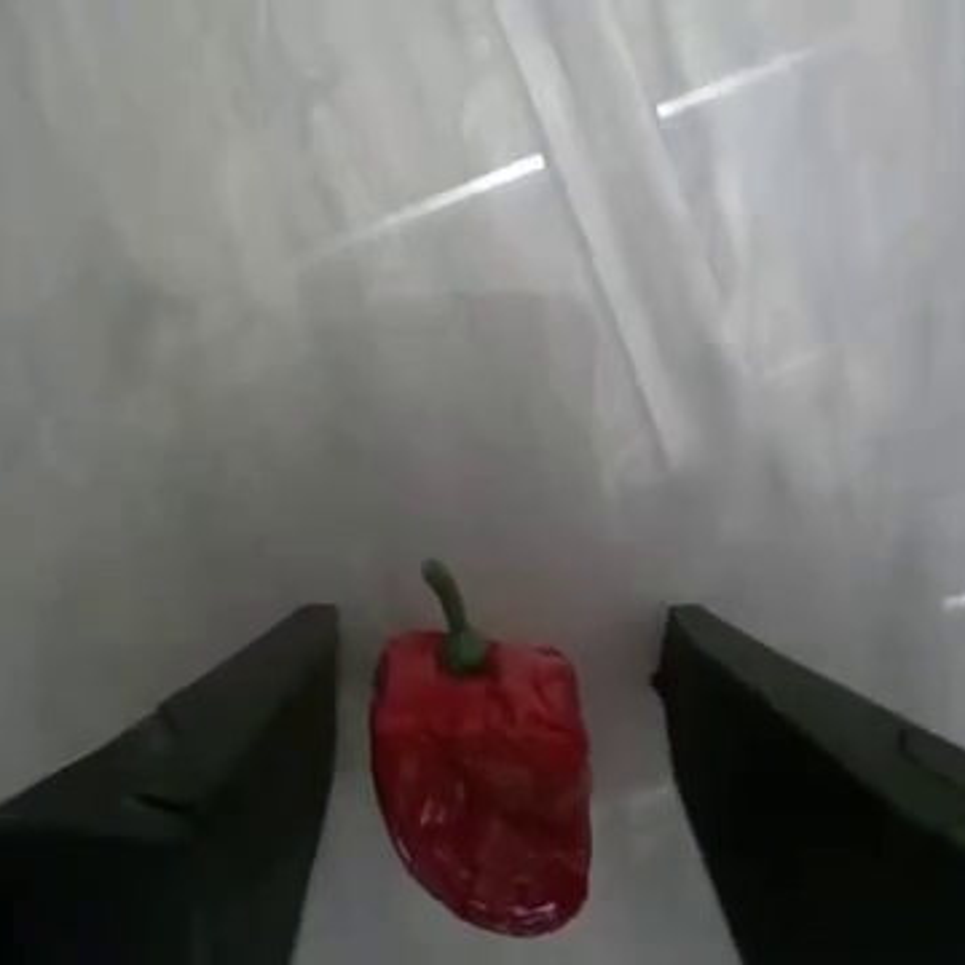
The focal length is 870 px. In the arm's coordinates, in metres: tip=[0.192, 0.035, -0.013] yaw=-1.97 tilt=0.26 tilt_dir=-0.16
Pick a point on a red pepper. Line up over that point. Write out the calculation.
Red pepper: at (481, 781)
Where the gripper would land: (506, 634)
Offset right in the picture ≈ -0.003 m
Offset up in the picture ≈ -0.012 m
Picture right, in the arm's axes = (cos(yaw), sin(yaw)) = (cos(-1.97), sin(-1.97)) = (-0.389, -0.921)
Picture up, in the arm's axes = (-sin(yaw), cos(yaw)) = (0.921, -0.389)
Move = offset right × picture right + offset up × picture up = -0.003 × (-0.389, -0.921) + (-0.012) × (0.921, -0.389) = (-0.010, 0.007) m
Goal = tip + move = (0.192, 0.035) + (-0.010, 0.007) = (0.182, 0.042) m
Distance to move = √((-0.010)² + 0.007²) = 0.012 m
Already lined up (within 0.02 m)? 0.012 < 0.02, so yes
